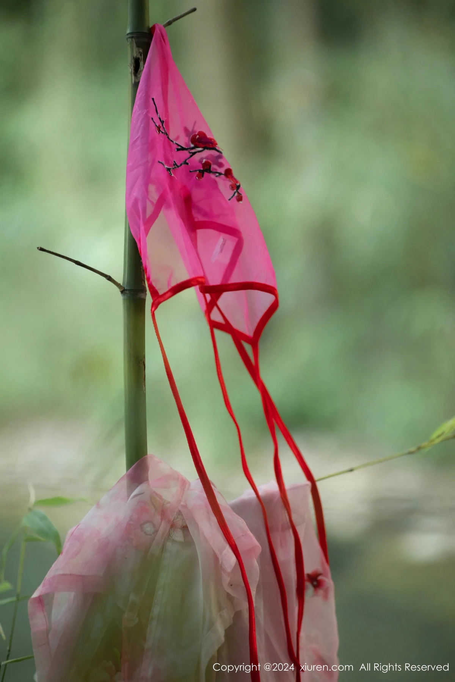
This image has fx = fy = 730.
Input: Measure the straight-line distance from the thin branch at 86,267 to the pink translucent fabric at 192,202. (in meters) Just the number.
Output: 0.15
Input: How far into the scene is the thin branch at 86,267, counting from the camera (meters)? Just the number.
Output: 0.84
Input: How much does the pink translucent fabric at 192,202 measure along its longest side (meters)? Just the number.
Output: 0.38
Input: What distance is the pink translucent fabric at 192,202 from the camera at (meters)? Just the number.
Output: 0.86
